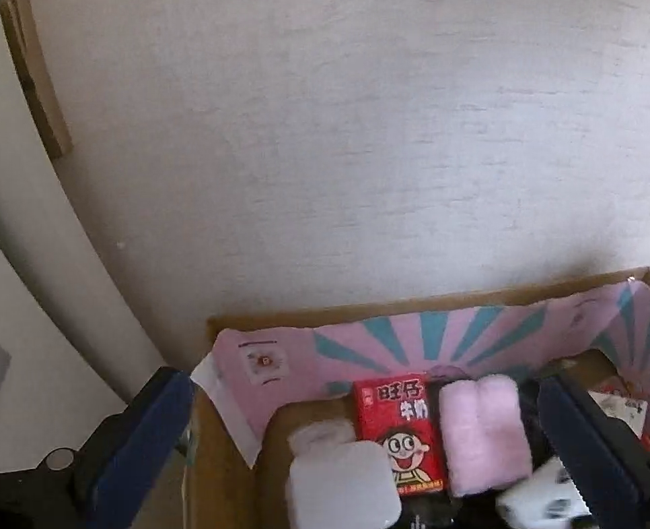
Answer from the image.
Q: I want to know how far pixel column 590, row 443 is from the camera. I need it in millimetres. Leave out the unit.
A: 72
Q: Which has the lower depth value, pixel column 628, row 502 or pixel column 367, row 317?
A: pixel column 628, row 502
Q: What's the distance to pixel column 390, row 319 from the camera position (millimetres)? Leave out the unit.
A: 294
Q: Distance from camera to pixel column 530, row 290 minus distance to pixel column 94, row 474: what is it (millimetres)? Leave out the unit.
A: 214
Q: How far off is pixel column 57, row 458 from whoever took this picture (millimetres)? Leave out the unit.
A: 67
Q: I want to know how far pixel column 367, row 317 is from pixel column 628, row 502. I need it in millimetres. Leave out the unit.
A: 244
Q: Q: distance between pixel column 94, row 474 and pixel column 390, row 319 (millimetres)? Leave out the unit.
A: 247
